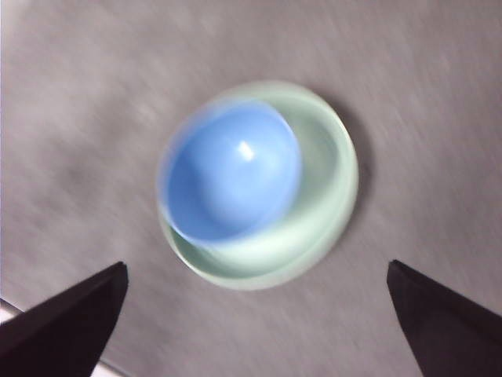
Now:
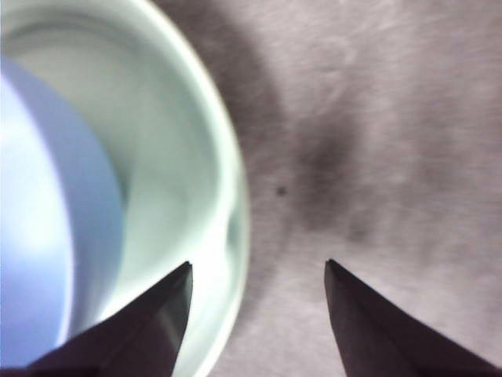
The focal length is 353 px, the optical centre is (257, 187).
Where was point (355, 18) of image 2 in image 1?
[397, 105]
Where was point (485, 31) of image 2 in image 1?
[450, 105]
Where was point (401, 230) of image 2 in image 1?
[425, 183]
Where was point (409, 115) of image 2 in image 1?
[423, 137]
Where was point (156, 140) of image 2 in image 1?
[309, 157]
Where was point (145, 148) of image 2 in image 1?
[303, 160]
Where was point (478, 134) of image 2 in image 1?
[453, 142]
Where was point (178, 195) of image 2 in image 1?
[318, 179]
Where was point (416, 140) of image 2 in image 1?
[427, 146]
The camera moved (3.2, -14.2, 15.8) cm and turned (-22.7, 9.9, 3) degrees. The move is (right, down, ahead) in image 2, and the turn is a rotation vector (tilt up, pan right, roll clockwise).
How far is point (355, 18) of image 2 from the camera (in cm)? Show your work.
In image 1: (397, 105)
Lens distortion: small
With the camera's turn undone = (397, 105) rotated by (22.7, -9.9, -3) degrees = (341, -64)
Shift in y = -64 − 18 = -82 px
Pixels from centre = -64 − 187 = -251 px
Depth = (focal length × move down − pixels from centre × move ahead) / shift = (353 × (-14.2) − (-251) × 15.8) / (-82) = (-5012.6 − (-3965.8)) / (-82) = -1046.8 / (-82) = 12.8 cm
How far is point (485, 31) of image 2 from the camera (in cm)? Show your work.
In image 1: (450, 105)
Lens distortion: small
With the camera's turn undone = (450, 105) rotated by (22.7, -9.9, -3) degrees = (396, -63)
Shift in y = -63 − 31 = -94 px
Pixels from centre = -63 − 187 = -250 px
Depth = (focal length × move down − pixels from centre × move ahead) / shift = (353 × (-14.2) − (-250) × 15.8) / (-94) = (-5012.6 − (-3950)) / (-94) = -1062.6 / (-94) = 11.3 cm
